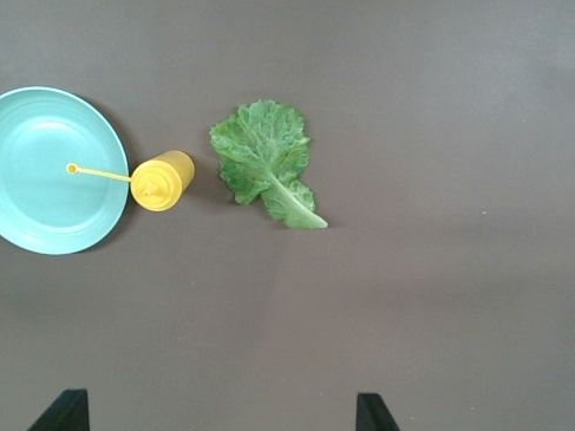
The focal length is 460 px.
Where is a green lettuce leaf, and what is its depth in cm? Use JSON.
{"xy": [260, 143], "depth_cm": 53.7}
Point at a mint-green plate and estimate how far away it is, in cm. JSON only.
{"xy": [24, 139], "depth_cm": 55.0}
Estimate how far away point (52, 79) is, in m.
0.538
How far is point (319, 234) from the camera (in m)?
0.582
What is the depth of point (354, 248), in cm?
58.5
